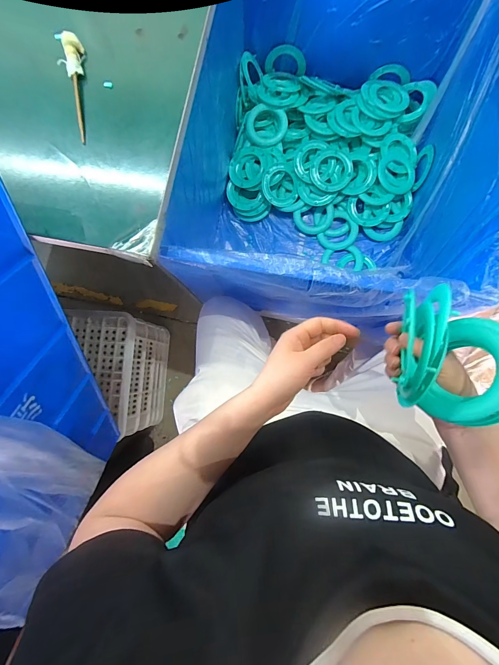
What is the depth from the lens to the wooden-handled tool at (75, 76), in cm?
43.9
